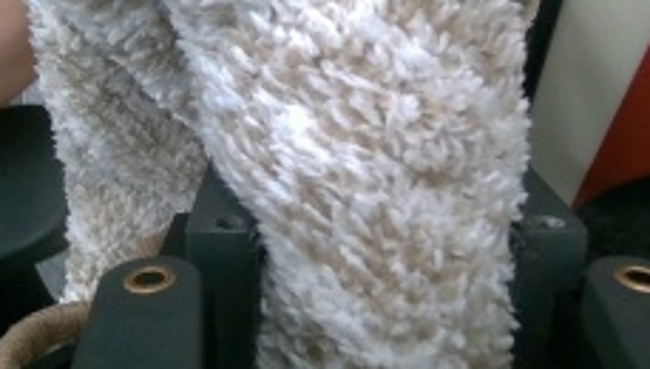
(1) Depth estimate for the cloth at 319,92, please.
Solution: Close to 0.075 m.
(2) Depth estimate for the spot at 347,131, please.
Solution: Close to 0.075 m.
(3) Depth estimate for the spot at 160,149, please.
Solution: Close to 0.119 m.
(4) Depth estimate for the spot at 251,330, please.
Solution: Close to 0.081 m.
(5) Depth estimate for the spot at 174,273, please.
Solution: Close to 0.075 m.
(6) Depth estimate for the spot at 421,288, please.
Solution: Close to 0.077 m.
